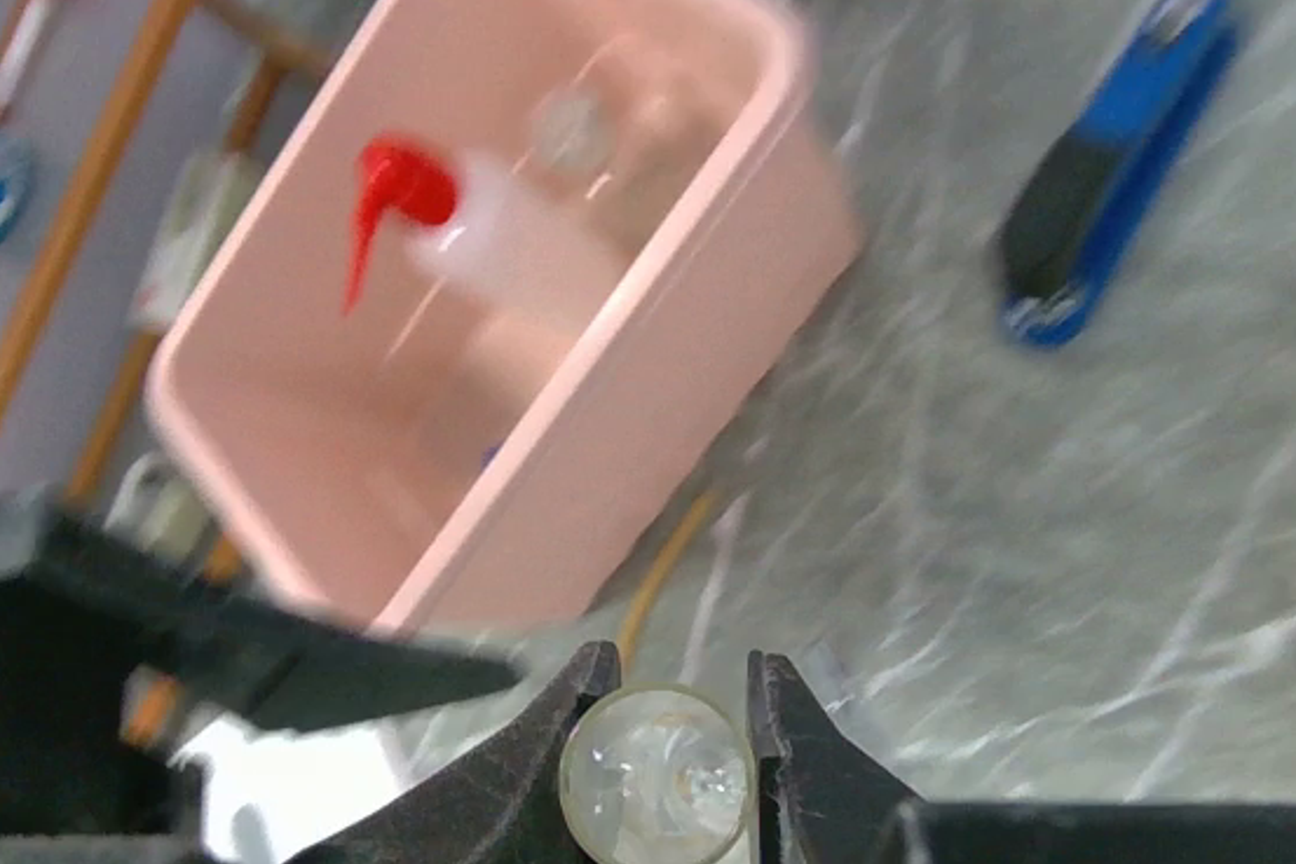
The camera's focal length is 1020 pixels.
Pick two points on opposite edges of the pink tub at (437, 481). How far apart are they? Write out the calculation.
Real size ≈ 22.9 cm
Edge pixels: (300, 127), (710, 438)
Size in the image = √((710 - 300)² + (438 - 127)²) = 515 px
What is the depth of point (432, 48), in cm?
45.9
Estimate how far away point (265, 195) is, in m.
0.454
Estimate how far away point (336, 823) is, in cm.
55.1
